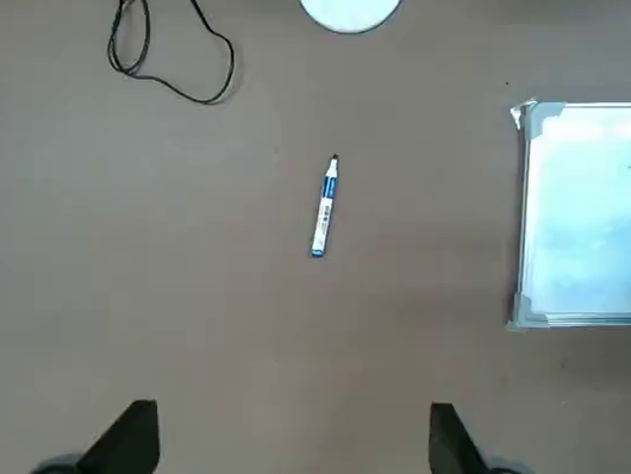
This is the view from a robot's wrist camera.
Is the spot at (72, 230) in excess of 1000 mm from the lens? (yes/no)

no

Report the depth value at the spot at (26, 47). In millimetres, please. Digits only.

611

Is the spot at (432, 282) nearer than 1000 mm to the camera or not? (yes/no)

yes

